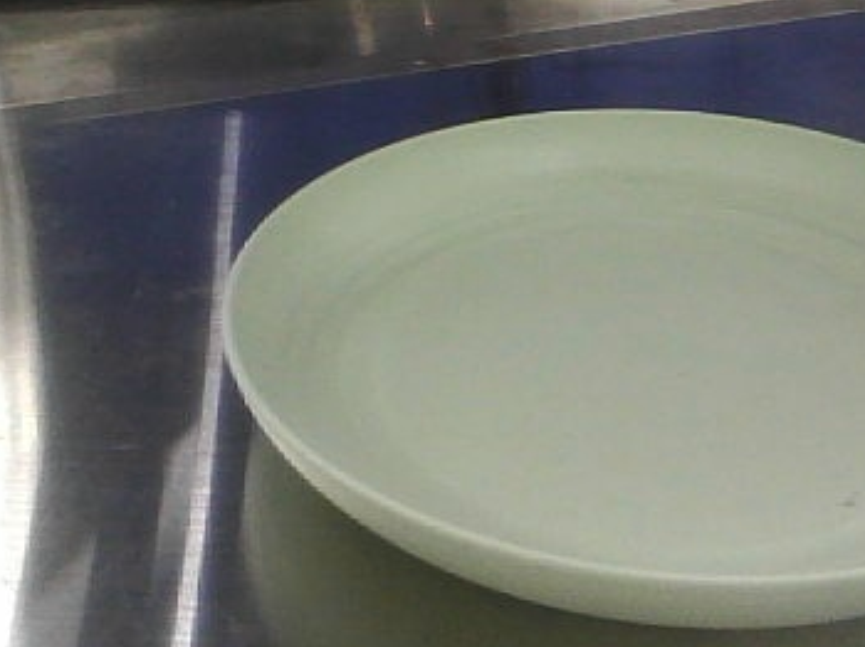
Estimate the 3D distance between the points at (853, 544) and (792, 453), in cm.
3.2
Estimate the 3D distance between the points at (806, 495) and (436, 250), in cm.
15.0
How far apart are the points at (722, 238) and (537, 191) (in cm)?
6.4
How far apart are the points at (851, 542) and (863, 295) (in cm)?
11.5
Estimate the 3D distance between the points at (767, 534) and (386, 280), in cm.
14.7
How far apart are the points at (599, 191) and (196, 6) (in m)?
0.407
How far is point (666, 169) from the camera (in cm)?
41.5
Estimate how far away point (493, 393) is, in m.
0.319
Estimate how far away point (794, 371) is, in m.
0.324
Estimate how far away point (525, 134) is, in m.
0.416
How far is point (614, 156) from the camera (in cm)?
41.7
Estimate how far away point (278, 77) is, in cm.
69.5
